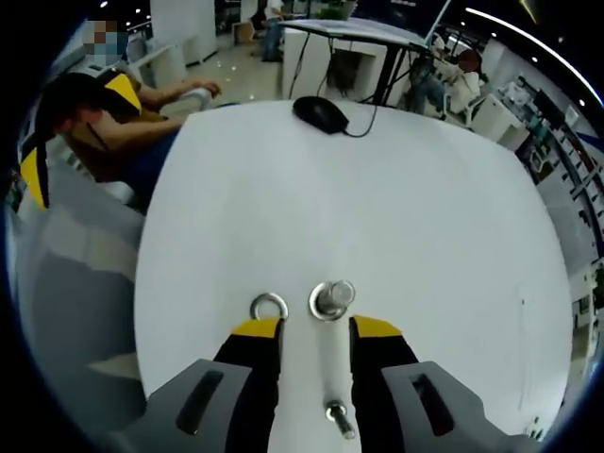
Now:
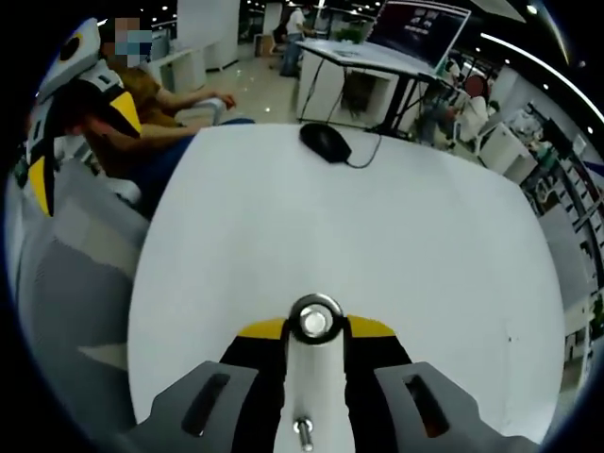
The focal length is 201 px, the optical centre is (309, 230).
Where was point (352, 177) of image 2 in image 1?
[350, 148]
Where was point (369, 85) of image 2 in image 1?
[354, 63]
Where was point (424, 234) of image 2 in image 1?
[431, 199]
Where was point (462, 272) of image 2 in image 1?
[472, 236]
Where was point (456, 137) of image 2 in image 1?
[446, 109]
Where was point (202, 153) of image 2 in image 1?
[193, 138]
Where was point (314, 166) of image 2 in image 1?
[312, 138]
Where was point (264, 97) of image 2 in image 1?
[248, 85]
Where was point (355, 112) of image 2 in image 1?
[343, 90]
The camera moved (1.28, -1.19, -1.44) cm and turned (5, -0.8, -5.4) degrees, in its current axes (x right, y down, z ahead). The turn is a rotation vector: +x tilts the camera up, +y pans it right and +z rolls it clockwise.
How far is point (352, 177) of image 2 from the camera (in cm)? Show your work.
Match in image 1: (350, 148)
Lens distortion: too large to triangulate
Depth by eye ≈ 31.5 cm
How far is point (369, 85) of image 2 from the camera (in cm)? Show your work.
Match in image 1: (354, 63)
Lens distortion: too large to triangulate
Depth by eye ≈ 171.8 cm
